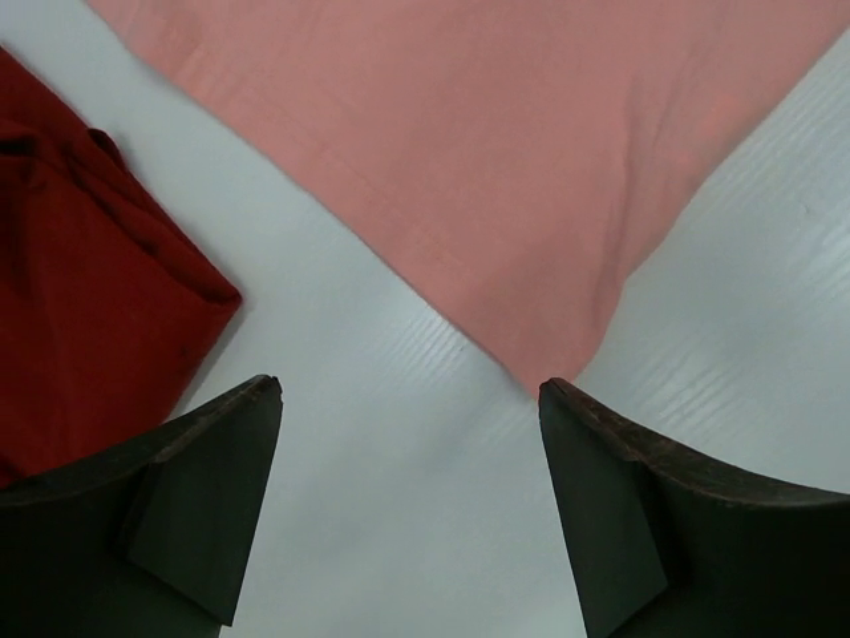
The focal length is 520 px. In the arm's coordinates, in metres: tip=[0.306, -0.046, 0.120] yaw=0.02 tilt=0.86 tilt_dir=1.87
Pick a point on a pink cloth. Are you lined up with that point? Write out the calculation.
Pink cloth: at (511, 146)
Spot straight below the gripper: (485, 345)
Gap right in the picture ~ 0.014 m
Gap up in the picture ~ 0.092 m
Picture right, in the arm's axes = (cos(yaw), sin(yaw)) = (cos(0.02), sin(0.02)) = (1.000, 0.020)
Picture up, in the arm's axes = (-sin(yaw), cos(yaw)) = (-0.020, 1.000)
Move = gap right * picture right + gap up * picture up = 0.014 * (1.000, 0.020) + 0.092 * (-0.020, 1.000) = (0.012, 0.092) m
Goal = tip + move = (0.306, -0.046) + (0.012, 0.092) = (0.318, 0.046) m
Length of the move = sqrt(0.012**2 + 0.092**2) = 0.093 m
Lined up (within 0.02 m)? 0.093 >= 0.02, so no
